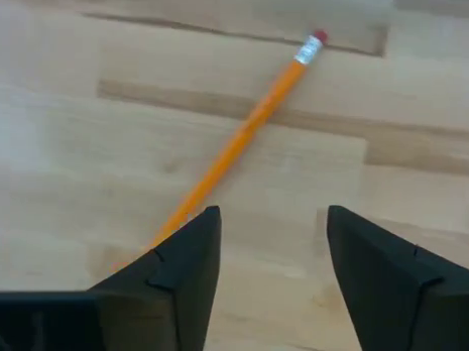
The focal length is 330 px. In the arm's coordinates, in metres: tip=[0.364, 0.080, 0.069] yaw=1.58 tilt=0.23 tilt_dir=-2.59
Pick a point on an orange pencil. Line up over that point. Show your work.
Orange pencil: pixel (237, 139)
Going straight down, the gripper lands at: (288, 180)
Gap right in the image ~ -0.029 m
Gap up in the image ~ 0.023 m
Image right, in the arm's axes = (cos(yaw), sin(yaw)) = (cos(1.58), sin(1.58)) = (-0.009, 1.000)
Image up, in the arm's axes = (-sin(yaw), cos(yaw)) = (-1.000, -0.009)
Move = gap right * image right + gap up * image up = -0.029 * (-0.009, 1.000) + 0.023 * (-1.000, -0.009) = (-0.023, -0.029) m
New position = tip + move = (0.364, 0.080) + (-0.023, -0.029) = (0.341, 0.051) m
Distance to move = sqrt((-0.023)**2 + (-0.029)**2) = 0.037 m
Already lined up (within 0.02 m)? 0.037 >= 0.02, so no
